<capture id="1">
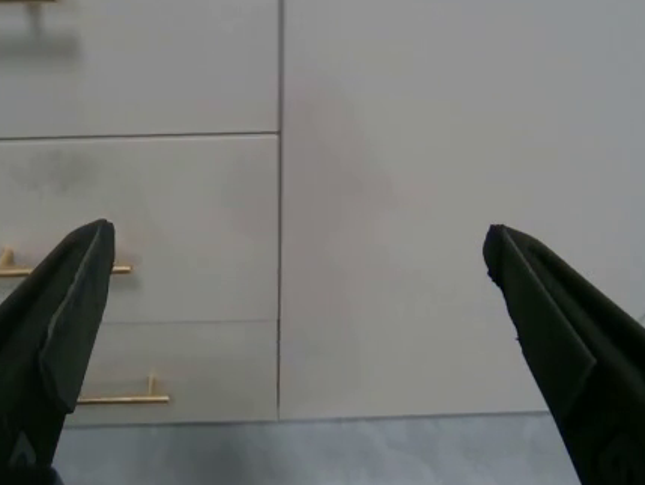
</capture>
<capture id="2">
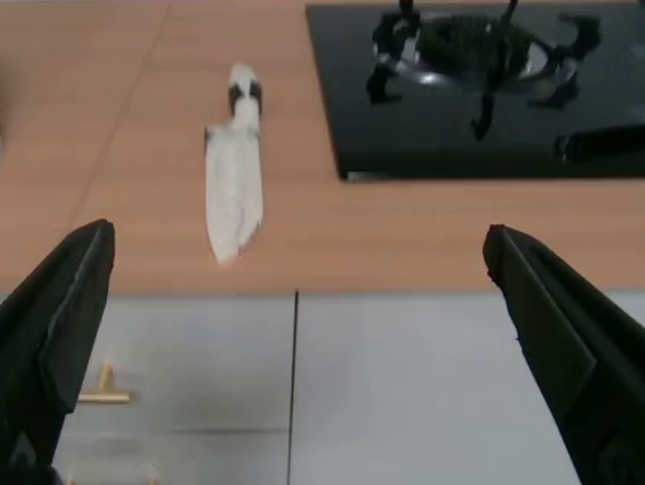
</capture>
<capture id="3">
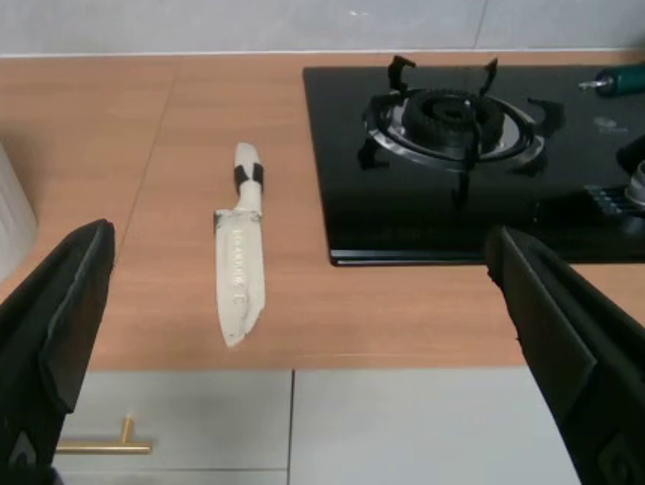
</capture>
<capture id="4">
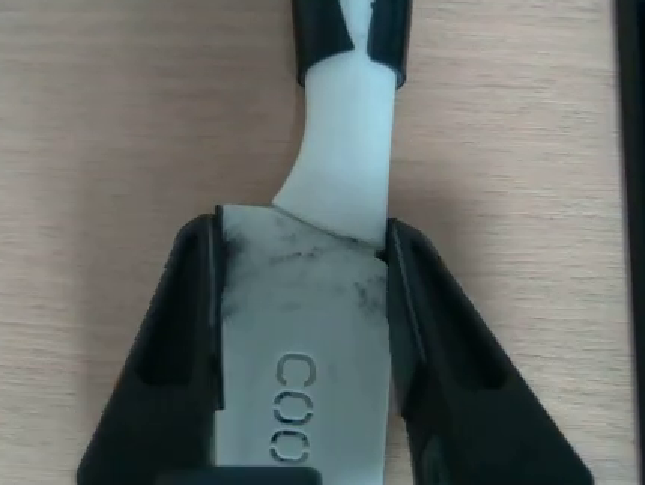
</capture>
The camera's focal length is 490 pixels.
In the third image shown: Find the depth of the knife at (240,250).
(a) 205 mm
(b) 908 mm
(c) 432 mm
(c) 432 mm
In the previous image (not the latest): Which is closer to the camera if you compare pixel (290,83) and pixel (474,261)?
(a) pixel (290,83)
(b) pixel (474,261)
(b) pixel (474,261)
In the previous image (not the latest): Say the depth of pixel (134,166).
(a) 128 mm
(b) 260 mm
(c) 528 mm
(c) 528 mm
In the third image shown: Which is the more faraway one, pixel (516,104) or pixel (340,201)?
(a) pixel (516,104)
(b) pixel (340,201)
(a) pixel (516,104)
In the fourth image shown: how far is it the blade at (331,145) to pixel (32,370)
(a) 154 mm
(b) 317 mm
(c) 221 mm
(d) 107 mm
(d) 107 mm
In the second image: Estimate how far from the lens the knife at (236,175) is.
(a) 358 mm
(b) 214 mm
(a) 358 mm
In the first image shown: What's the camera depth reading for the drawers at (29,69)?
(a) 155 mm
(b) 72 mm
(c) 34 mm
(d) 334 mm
(d) 334 mm
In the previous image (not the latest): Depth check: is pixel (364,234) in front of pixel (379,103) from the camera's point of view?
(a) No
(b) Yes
(b) Yes
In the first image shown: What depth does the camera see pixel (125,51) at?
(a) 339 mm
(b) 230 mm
(a) 339 mm
